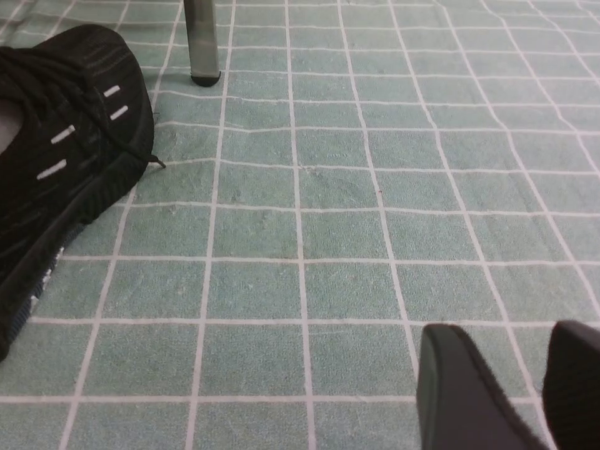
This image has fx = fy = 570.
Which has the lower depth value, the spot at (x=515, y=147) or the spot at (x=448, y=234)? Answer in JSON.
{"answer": "spot at (x=448, y=234)"}
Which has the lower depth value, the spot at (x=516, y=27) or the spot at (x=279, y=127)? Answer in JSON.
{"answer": "spot at (x=279, y=127)"}
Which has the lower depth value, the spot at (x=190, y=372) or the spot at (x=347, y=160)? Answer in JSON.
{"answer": "spot at (x=190, y=372)"}
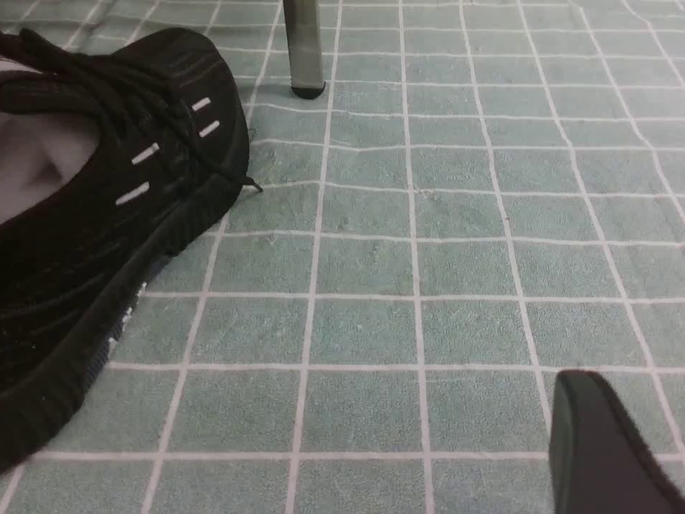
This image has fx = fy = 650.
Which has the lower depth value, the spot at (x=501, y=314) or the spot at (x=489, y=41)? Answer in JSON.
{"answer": "spot at (x=501, y=314)"}
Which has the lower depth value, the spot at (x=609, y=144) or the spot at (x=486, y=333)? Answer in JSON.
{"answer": "spot at (x=486, y=333)"}
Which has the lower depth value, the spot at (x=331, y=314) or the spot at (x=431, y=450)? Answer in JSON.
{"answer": "spot at (x=431, y=450)"}
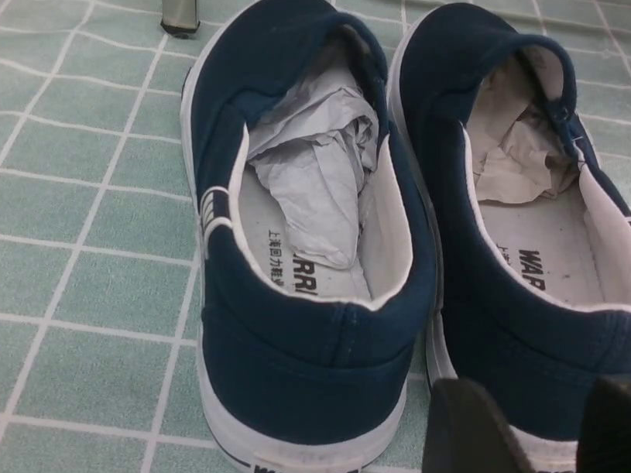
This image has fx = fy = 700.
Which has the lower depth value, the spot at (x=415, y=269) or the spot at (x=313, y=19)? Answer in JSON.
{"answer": "spot at (x=415, y=269)"}
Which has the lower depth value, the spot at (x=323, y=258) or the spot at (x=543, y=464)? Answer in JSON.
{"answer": "spot at (x=543, y=464)"}
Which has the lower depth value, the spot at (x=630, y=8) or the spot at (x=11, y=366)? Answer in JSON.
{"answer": "spot at (x=11, y=366)"}
